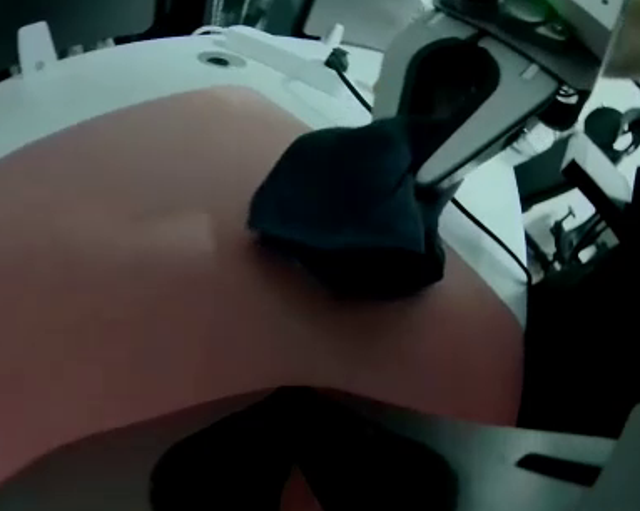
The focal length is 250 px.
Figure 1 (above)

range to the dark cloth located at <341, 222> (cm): 12
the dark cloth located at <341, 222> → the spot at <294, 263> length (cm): 4
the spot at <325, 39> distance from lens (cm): 50
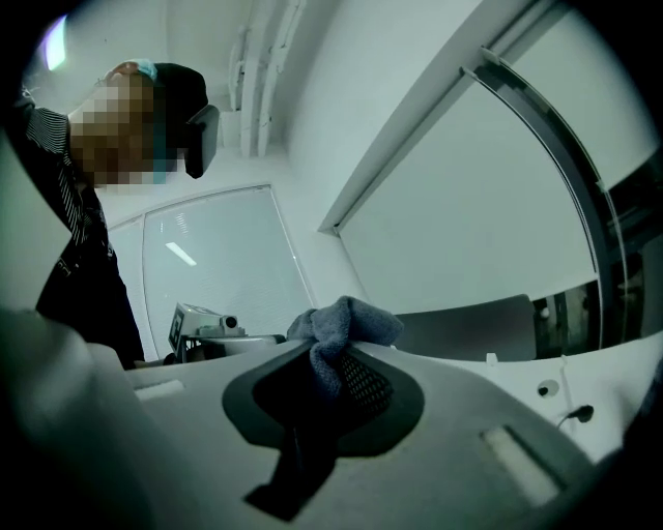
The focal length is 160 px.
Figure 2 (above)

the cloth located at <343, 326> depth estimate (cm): 10
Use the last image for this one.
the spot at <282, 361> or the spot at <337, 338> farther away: spot at <337, 338>
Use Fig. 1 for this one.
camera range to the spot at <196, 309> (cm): 10
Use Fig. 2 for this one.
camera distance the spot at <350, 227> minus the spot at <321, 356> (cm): 99
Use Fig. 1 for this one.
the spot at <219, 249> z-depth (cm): 13
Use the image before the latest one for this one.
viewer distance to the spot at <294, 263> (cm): 14
